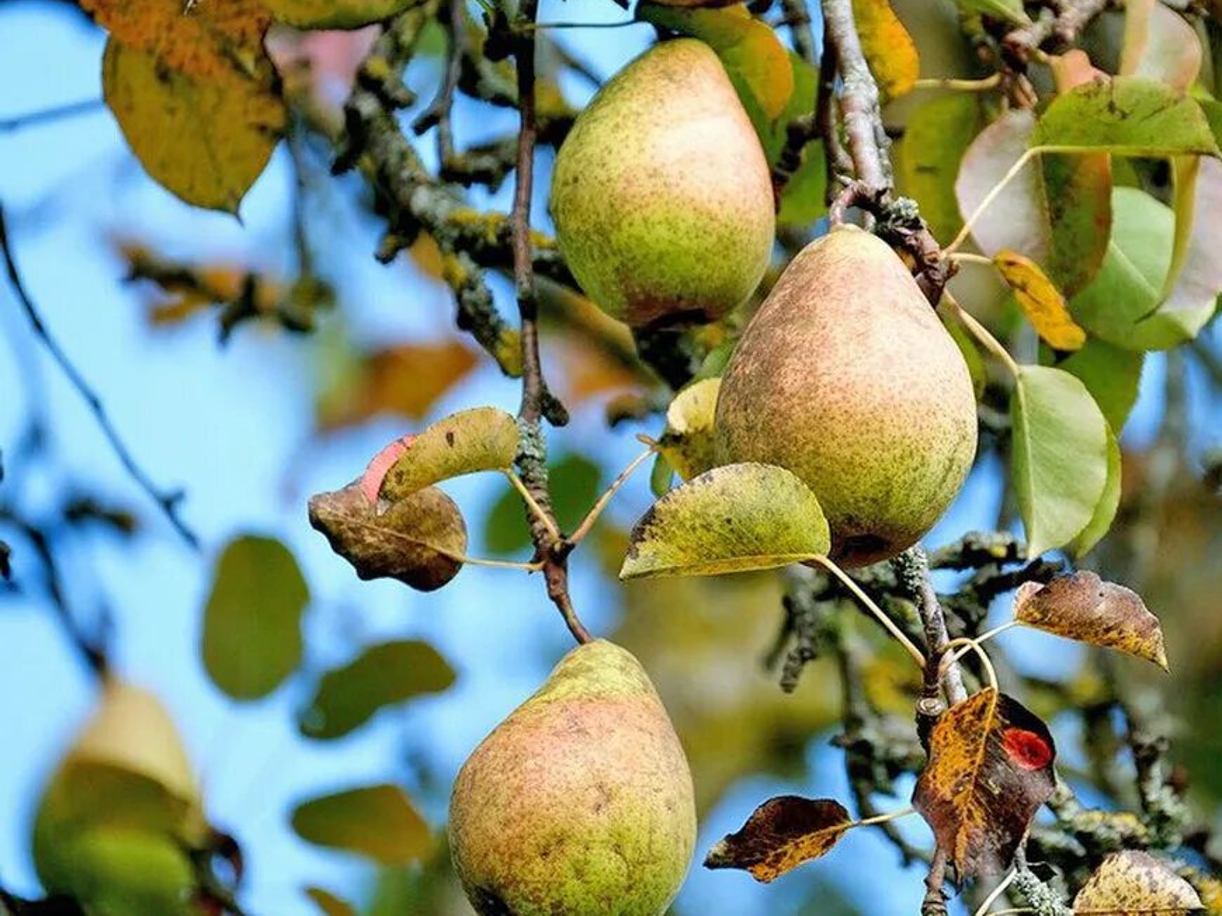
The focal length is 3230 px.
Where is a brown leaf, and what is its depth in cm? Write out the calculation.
Position in the image: (985, 780)
Endpoints: (967, 877), (1002, 694)
Size in the image = √((1002 − 967)² + (877 − 694)²) = 186 px
Actual size ≈ 4.6 cm
Distance = focal length × actual size / size in the image = 3230 × 4.6 / 186 = 79.9 cm
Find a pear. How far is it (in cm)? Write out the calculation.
Position in the image: (853, 395)
Endpoints: (809, 246), (896, 551)
Size in the image = √((896 − 809)² + (551 − 246)²) = 317 px
Actual size ≈ 8.0 cm
Distance = focal length × actual size / size in the image = 3230 × 8.0 / 317 = 81.5 cm
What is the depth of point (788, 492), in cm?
78.8
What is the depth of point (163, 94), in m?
1.161
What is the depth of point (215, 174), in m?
1.170
